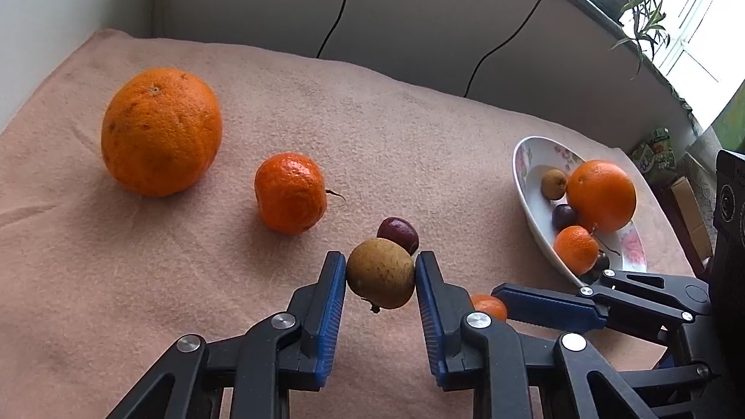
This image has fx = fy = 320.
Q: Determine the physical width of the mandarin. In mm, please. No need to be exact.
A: 34
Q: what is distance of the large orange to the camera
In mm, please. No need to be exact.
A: 119
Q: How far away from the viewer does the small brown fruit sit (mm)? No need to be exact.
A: 113
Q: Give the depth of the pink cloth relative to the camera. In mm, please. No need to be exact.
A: 266
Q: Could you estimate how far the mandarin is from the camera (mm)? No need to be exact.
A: 142
